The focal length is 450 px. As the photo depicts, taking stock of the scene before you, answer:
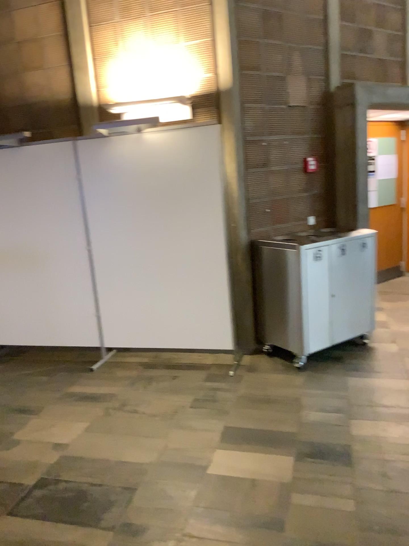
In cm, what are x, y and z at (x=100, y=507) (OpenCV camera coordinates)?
(-51, 115, 221)

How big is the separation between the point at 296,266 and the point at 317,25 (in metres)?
2.26

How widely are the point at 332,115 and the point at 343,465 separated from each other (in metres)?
3.08

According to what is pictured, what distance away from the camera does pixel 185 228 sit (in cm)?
364

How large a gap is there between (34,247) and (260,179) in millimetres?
2090

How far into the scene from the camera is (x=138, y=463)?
254cm

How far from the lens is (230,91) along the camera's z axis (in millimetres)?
3543

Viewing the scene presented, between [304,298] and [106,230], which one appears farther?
[106,230]

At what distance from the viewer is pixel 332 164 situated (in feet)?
14.0

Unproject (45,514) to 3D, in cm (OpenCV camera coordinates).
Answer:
(-78, 118, 220)

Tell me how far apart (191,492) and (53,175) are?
2.78m

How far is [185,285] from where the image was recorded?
3.75 metres

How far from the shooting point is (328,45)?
4109 millimetres

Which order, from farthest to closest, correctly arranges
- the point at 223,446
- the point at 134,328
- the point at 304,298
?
the point at 134,328
the point at 304,298
the point at 223,446

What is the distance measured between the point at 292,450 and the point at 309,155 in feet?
8.68

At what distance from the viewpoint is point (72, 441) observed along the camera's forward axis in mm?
2811

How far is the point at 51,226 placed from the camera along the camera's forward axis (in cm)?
396

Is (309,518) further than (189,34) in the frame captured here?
No

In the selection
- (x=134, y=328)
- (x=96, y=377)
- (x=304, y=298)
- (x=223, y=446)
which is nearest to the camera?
(x=223, y=446)

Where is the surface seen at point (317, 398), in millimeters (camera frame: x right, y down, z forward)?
(770, 875, 3105)

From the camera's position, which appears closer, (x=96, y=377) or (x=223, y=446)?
(x=223, y=446)

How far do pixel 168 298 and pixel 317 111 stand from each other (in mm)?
2189

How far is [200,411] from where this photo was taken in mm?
3047
